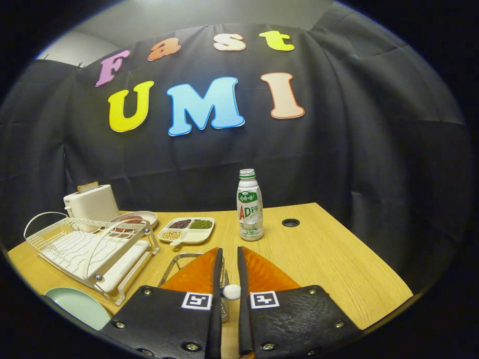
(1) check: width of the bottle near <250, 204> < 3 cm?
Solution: no
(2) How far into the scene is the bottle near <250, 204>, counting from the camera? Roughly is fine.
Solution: 38 cm
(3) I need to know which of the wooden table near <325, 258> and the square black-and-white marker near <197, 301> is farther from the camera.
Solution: the wooden table
